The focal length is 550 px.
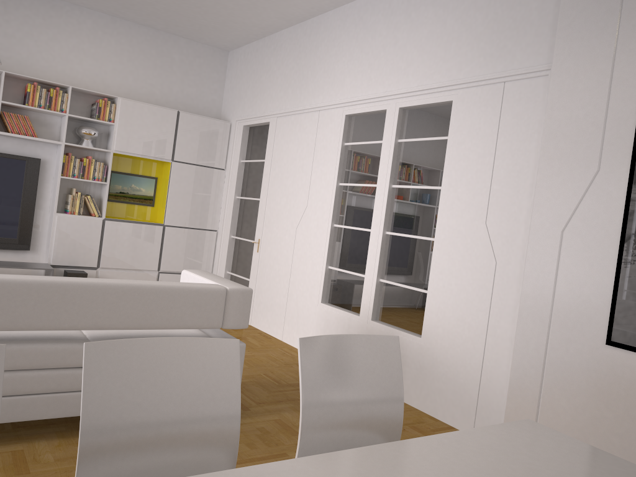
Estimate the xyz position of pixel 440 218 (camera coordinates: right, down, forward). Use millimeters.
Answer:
(935, -61, 4198)

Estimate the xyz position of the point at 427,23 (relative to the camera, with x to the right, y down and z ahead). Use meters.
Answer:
(0.90, -1.67, 4.53)

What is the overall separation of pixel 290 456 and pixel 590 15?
305 centimetres

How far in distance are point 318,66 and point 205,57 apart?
240cm

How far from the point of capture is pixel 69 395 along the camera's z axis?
2924mm

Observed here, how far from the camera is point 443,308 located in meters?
4.09

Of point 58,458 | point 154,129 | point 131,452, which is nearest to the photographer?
point 131,452

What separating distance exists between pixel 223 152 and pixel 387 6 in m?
3.23

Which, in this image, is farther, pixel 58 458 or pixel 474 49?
pixel 474 49

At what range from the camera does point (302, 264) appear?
5.69 m

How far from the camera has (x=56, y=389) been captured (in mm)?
2886

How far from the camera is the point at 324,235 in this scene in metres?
5.42

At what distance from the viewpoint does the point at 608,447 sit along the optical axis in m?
2.87

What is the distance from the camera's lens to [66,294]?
2.87 m

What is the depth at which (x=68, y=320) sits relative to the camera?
9.45 ft

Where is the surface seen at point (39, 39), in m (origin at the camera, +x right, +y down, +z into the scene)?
(-3.23, -2.18, 6.39)

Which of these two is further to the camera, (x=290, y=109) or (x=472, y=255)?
(x=290, y=109)

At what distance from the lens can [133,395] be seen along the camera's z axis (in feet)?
5.14

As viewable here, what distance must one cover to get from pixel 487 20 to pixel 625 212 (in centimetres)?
184

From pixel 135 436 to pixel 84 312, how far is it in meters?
1.56

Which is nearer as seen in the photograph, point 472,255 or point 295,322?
point 472,255

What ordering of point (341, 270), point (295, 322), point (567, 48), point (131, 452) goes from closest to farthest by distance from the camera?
point (131, 452) → point (567, 48) → point (341, 270) → point (295, 322)

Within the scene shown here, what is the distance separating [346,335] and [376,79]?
343cm
